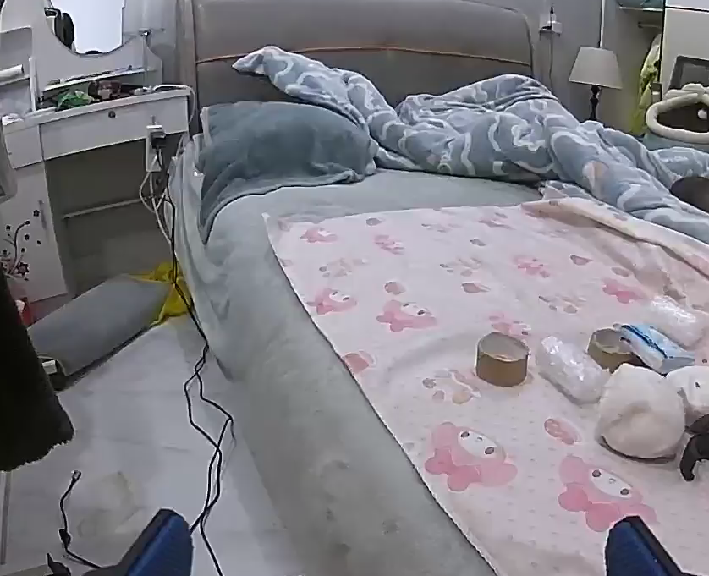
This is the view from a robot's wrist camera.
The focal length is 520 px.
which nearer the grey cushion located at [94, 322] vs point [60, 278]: the grey cushion located at [94, 322]
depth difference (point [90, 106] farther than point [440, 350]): 3.1 ft
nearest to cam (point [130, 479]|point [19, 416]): point [19, 416]
